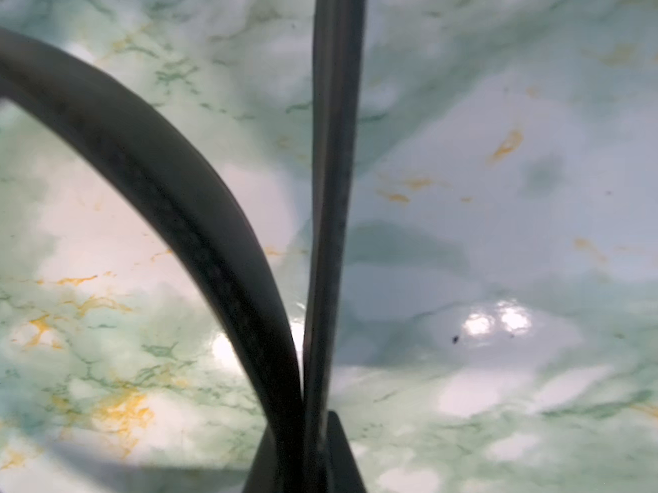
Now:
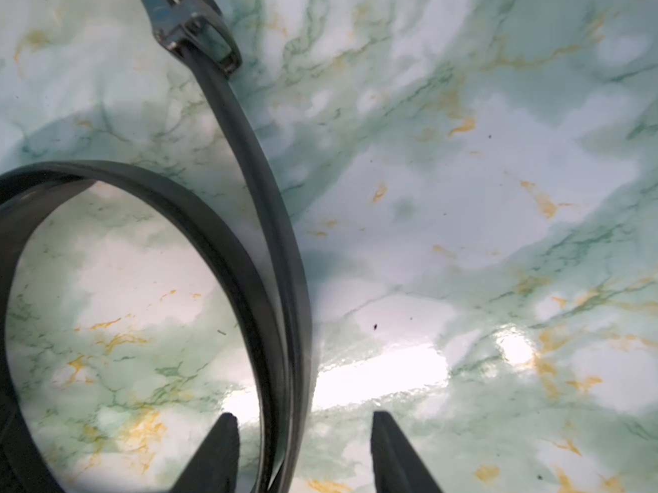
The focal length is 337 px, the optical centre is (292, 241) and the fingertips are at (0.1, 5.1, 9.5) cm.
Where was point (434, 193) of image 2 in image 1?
[602, 155]
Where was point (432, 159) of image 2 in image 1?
[614, 97]
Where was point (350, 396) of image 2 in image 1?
[398, 417]
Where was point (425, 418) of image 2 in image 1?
[499, 460]
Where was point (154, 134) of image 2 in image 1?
[151, 4]
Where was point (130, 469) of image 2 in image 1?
[108, 451]
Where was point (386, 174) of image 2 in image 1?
[527, 115]
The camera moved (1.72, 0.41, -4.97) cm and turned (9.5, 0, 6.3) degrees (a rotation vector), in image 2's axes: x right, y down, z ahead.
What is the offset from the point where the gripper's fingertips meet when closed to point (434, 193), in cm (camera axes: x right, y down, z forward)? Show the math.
Match in image 1: (602, 155)
Lens distortion: small
With the camera's turn undone = (602, 155) rotated by (-9.5, 0, -6.3) degrees = (583, 181)
Shift in x = 583 - 434 = 149 px
Pixels from centre = 583 - 292 = 291 px
Depth = (focal length * move right - pixels from centre * move ahead) / shift = (337 * 1.72 - 291 * (-4.97)) / 149 = (579.64 - (-1446.27)) / 149 = 2025.91 / 149 = 13.6 cm
Right of the camera = (x - centre x) * depth / focal length = (434 - 292) * 13.6 / 337 = 5.7 cm
Down from the camera = (y - centre y) * depth / focal length = (193 - 241) * 13.6 / 337 = -1.9 cm
From the fingertips = (right, down, depth) - fingertips = (5.7, -1.9, 13.6) - (0.1, 5.1, 9.5) = (5.6, -7.0, 4.1) cm
Would the fingertips close on that exact spot? no
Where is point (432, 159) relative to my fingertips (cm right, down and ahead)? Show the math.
Match in image 1: (614, 97)
Lens distortion: small
With the camera's turn undone = (614, 97) rotated by (-9.5, 0, -6.3) degrees = (581, 128)
Shift in x = 581 - 432 = 149 px
Pixels from centre = 581 - 292 = 289 px
Depth = (focal length * move right - pixels from centre * move ahead) / shift = (337 * 1.72 - 289 * (-4.97)) / 149 = (579.64 - (-1436.33)) / 149 = 2015.97 / 149 = 13.5 cm
Right of the camera ~ 5.6 cm
Down from the camera ~ -3.1 cm
From the fingertips = (right, down, depth) - fingertips = (5.6, -3.1, 13.5) - (0.1, 5.1, 9.5) = (5.5, -8.2, 4.0) cm
Would the fingertips close on that exact spot? no
